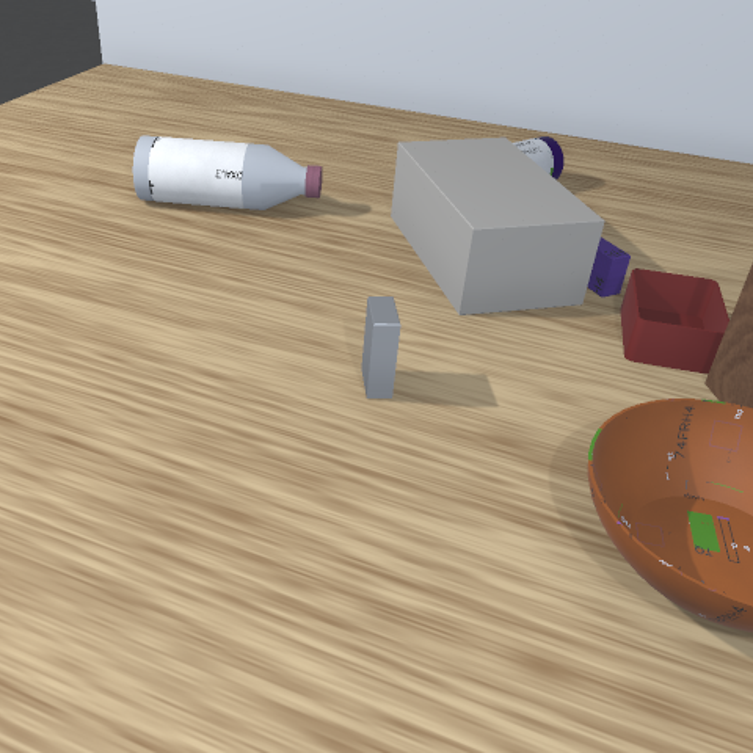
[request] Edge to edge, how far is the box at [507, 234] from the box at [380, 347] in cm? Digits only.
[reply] 9.9
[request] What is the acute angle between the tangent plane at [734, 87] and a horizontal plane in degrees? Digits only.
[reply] 90
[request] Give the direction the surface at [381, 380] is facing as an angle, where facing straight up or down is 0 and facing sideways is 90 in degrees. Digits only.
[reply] 90
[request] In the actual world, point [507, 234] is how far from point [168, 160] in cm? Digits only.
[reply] 33.1
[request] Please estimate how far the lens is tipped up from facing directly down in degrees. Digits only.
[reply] 55
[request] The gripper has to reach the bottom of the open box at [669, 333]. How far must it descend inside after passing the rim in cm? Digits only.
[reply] 3.3
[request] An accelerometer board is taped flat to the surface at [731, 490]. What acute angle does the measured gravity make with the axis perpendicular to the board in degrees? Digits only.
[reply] 46
